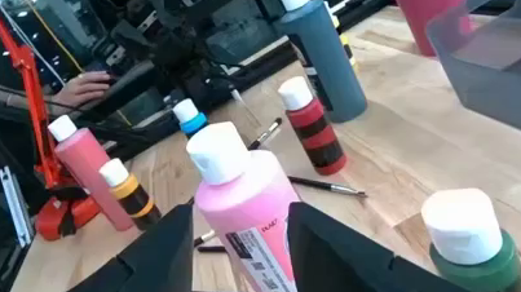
(1) If a hand at the photo's centre retreats from the white cap near (459,212), does it go left or right?
Solution: left
(2) Should the photographer's focus distance for the white cap near (459,212) be set nearer or farther compared with that for the blue bottle near (307,23)?
Solution: nearer
(3) After turning the picture upside down, would the blue bottle near (307,23) end up nearer the top edge than the white cap near (459,212)?
Solution: no
(4) If the camera's view of one object were obstructed by the other after lining them up, which would be getting obstructed, the white cap near (459,212) or the blue bottle near (307,23)?
Solution: the blue bottle
(5) If the gripper must move away from the white cap near (459,212), should it shift right or left in this view?
Solution: left
